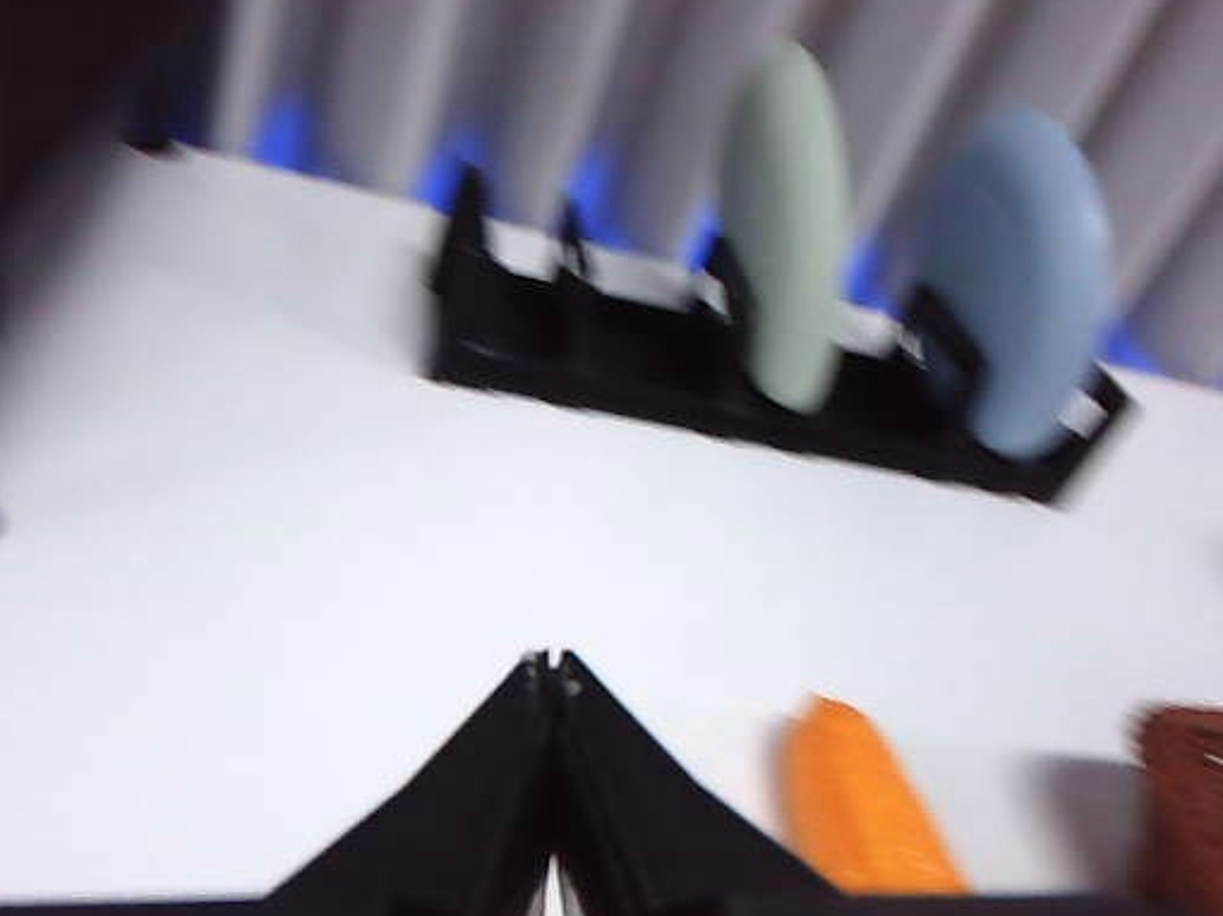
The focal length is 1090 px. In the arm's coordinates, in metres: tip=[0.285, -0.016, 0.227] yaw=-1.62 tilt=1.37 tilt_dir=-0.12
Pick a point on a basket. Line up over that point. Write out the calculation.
Basket: at (1221, 768)
Spot straight below the gripper: below the image
Offset right in the image ≈ 0.317 m
Offset up in the image ≈ 0.196 m
Image right, in the arm's axes = (cos(yaw), sin(yaw)) = (cos(-1.62), sin(-1.62)) = (-0.049, -0.999)
Image up, in the arm's axes = (-sin(yaw), cos(yaw)) = (0.999, -0.049)
Move = offset right · image right + offset up · image up = 0.317 · (-0.049, -0.999) + 0.196 · (0.999, -0.049) = (0.180, -0.326) m
Target = tip + move = (0.285, -0.016) + (0.180, -0.326) = (0.465, -0.342) m
Distance to move = √(0.180² + (-0.326)²) = 0.372 m
Lined up before moving (within 0.02 m)? 0.372 ≥ 0.02, so no
